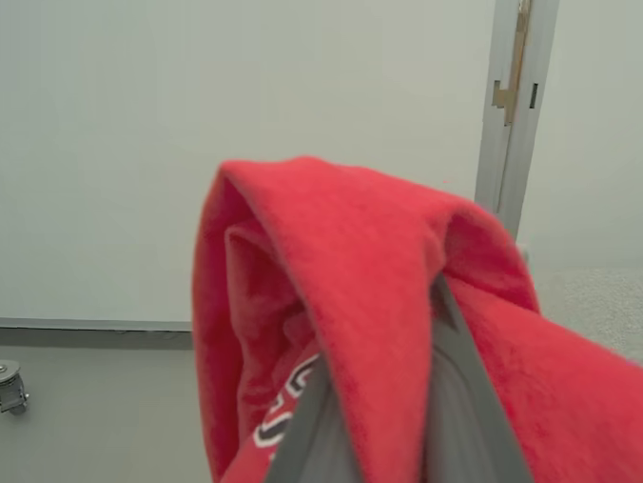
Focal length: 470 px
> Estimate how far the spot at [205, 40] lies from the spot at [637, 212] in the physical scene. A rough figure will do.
70 centimeters
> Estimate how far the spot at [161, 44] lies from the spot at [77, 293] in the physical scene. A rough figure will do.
46 centimeters
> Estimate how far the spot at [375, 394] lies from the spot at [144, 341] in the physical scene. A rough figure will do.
96 centimeters
